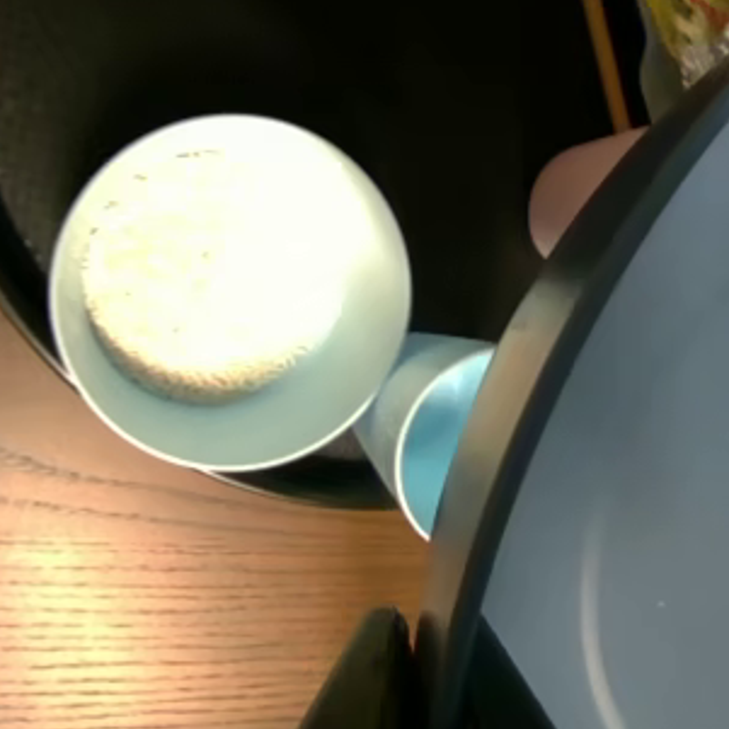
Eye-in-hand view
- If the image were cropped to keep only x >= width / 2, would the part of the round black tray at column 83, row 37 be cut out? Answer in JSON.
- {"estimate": "yes"}
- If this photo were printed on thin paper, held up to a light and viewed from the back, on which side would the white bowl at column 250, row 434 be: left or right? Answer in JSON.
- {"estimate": "right"}
